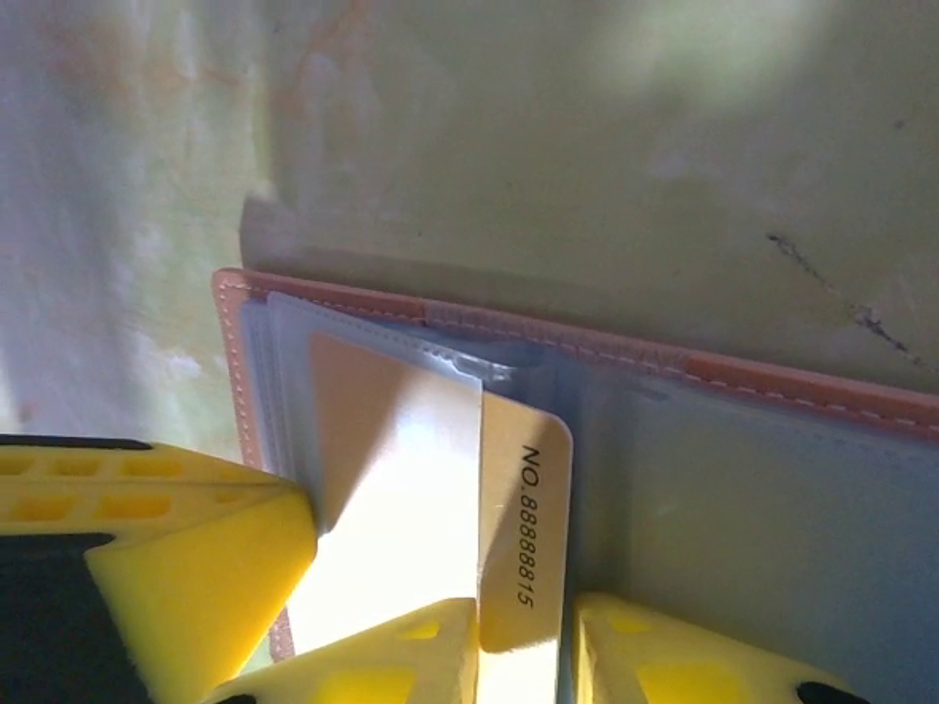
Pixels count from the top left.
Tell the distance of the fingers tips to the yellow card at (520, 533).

17 mm.

